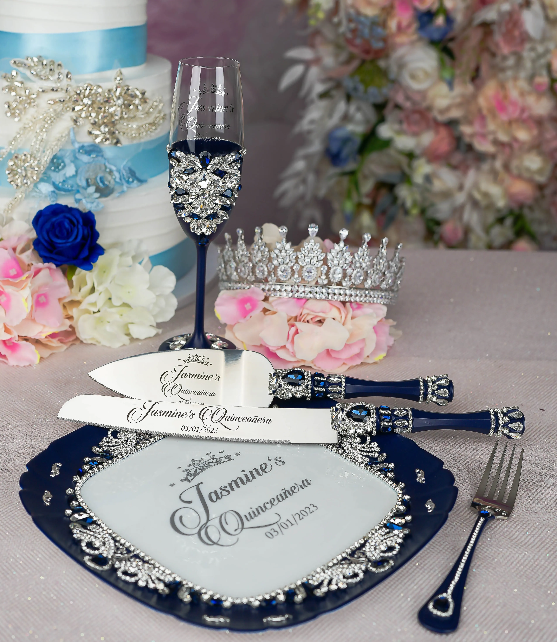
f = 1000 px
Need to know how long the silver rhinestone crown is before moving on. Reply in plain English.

A ruler laid along the silver rhinestone crown would read about 15.8 centimeters.

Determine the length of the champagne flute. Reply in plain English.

The real-world length of the champagne flute comes to approximately 22.7 centimeters.

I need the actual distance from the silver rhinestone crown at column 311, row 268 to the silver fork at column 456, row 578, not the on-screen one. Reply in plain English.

The distance separating the silver rhinestone crown at column 311, row 268 and the silver fork at column 456, row 578 is roughly 32.7 centimeters.

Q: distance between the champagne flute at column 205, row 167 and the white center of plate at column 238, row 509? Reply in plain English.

The 3D distance between the champagne flute at column 205, row 167 and the white center of plate at column 238, row 509 comes to 28.3 centimeters.

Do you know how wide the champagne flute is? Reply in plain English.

From the image, the width of the champagne flute is estimated at 5.7 centimeters.

